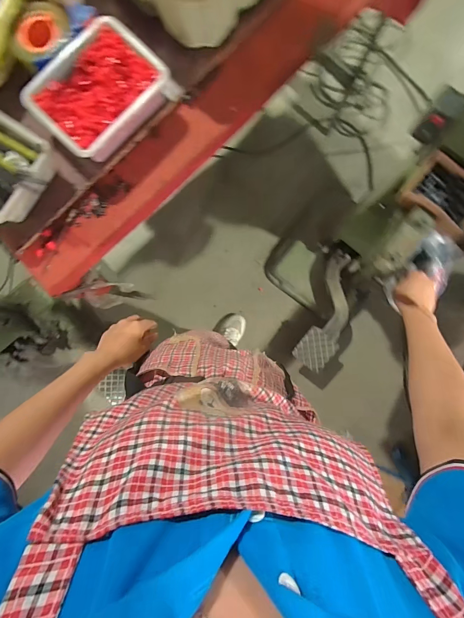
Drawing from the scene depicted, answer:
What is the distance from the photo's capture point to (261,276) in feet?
4.597

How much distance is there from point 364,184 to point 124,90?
120.2cm

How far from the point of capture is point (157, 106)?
63.0 cm

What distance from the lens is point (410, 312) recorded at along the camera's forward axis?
517mm

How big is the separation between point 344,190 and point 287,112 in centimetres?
47.2

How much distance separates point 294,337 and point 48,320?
3.444 ft

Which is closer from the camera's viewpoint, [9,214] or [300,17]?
[9,214]

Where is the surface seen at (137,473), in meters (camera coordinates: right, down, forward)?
(-0.060, 0.105, 0.197)

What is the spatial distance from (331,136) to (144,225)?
3.135 ft

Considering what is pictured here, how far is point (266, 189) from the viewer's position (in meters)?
1.426

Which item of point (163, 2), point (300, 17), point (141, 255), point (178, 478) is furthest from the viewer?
point (141, 255)

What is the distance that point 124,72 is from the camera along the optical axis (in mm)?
606

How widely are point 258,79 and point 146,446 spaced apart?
730 mm

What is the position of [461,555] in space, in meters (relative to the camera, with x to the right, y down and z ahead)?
(0.165, 0.177, 0.223)

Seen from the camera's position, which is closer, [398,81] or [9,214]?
[9,214]

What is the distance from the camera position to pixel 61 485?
201mm

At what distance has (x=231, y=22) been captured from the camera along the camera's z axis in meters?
0.620

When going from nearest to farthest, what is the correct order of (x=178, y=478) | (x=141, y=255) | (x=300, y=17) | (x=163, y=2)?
(x=178, y=478) → (x=163, y=2) → (x=300, y=17) → (x=141, y=255)

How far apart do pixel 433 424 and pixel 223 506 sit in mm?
314

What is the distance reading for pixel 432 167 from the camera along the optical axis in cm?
58.7

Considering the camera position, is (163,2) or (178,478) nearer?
(178,478)

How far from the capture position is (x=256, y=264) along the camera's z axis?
140.2 centimetres

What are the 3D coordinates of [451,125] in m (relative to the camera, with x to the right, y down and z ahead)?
(0.399, -0.333, 0.564)
